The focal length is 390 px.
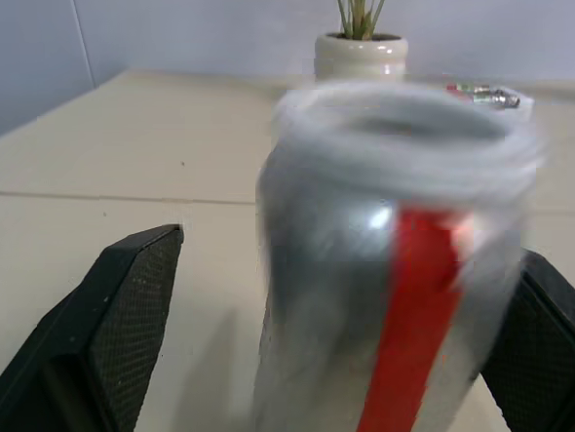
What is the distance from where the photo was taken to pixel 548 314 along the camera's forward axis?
64 millimetres

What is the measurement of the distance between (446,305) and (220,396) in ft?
0.279

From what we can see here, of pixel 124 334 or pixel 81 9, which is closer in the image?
pixel 124 334

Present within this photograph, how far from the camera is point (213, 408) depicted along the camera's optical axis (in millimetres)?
115

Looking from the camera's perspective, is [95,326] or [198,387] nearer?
[95,326]

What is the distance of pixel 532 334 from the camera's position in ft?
0.220

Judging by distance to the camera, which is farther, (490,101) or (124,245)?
(490,101)

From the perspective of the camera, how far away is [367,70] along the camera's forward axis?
408 millimetres

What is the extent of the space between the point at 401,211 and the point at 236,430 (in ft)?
0.278

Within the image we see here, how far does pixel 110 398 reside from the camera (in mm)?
62

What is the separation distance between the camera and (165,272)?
0.088m

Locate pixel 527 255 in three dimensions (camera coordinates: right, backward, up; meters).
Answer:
(0.047, -0.075, -0.008)

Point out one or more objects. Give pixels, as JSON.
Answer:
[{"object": "jar", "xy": [394, 274]}]

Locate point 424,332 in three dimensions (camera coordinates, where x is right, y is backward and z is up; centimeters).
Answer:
(2.2, -6.2, -1.9)

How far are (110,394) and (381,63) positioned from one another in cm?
40.7

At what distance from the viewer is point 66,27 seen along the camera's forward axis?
1.997ft

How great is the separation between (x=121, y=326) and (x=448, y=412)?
6.6cm

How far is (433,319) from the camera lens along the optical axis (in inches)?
2.44
